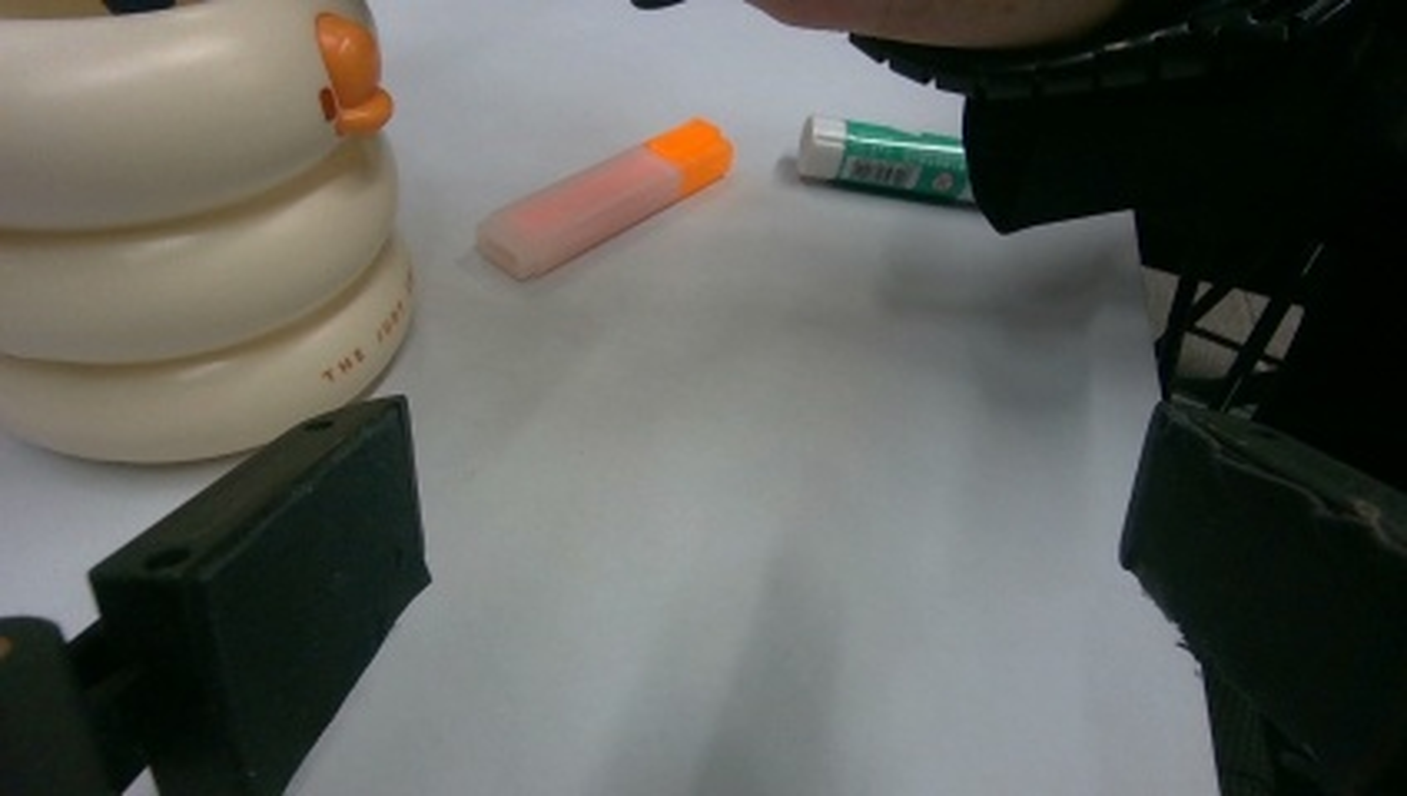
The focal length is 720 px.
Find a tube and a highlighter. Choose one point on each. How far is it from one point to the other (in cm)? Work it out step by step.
Tube: pixel (887, 157), depth ~ 30.4 cm
Highlighter: pixel (605, 197), depth ~ 25.6 cm
Difference across the image ~ 11.7 cm
Depth difference = 30.4 - 25.6 = 4.8 cm
Distance = sqrt(difference across the image**2 + depth difference**2) = sqrt(11.7**2 + 4.8**2) = 12.6 cm
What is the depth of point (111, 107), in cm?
11.2
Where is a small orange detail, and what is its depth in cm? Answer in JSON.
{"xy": [353, 77], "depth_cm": 13.9}
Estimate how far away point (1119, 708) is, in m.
0.171
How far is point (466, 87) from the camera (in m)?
0.319
